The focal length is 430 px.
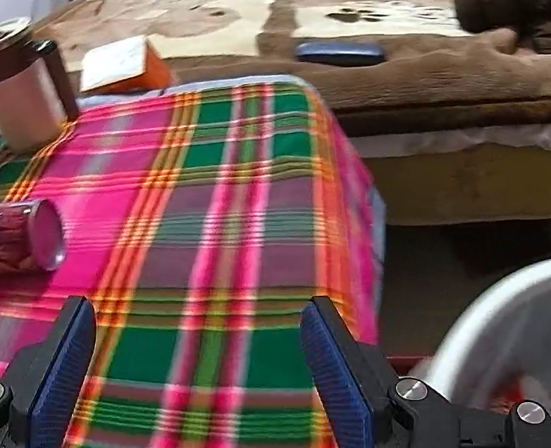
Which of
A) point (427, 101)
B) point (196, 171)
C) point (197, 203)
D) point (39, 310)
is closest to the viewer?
point (39, 310)

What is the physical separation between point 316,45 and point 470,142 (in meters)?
0.309

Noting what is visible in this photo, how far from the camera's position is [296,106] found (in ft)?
1.316

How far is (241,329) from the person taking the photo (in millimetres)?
228

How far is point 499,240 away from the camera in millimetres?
905

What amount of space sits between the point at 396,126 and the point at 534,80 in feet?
0.783

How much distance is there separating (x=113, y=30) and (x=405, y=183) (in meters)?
0.770

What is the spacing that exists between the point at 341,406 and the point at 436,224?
61.6 centimetres

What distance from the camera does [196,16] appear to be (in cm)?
92.0

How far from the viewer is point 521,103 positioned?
529mm

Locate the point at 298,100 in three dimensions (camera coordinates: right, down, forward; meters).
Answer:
(0.024, -0.118, 0.408)

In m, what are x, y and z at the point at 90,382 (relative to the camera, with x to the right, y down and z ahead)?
(-0.096, 0.087, 0.209)

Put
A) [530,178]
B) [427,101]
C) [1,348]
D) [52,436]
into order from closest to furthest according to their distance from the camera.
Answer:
[52,436] → [1,348] → [427,101] → [530,178]

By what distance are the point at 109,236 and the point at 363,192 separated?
263 millimetres

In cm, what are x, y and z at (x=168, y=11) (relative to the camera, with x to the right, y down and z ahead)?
(-25.8, -54.6, 99.8)

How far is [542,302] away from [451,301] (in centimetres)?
61.7

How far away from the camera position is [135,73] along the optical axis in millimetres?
469

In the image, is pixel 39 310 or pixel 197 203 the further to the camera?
pixel 197 203

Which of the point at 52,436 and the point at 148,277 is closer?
the point at 52,436

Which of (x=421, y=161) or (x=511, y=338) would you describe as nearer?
(x=511, y=338)

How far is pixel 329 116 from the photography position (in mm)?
416

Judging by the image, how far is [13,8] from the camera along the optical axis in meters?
1.665

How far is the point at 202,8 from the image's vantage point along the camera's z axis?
3.213 feet
